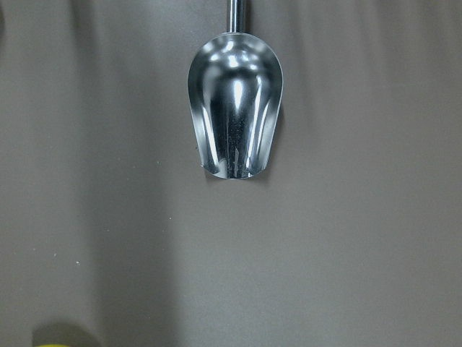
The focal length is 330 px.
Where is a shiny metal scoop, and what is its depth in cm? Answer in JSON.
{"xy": [234, 81], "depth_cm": 33.3}
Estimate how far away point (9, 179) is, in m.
0.37
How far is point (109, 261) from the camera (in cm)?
36.9
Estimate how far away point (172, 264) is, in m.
0.37
